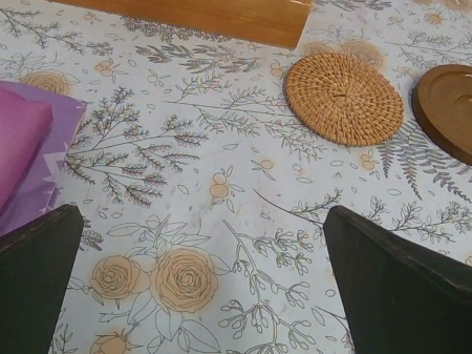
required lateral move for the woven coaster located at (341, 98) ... right
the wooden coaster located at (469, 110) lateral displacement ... 22 centimeters to the right
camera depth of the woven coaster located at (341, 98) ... 33 centimeters
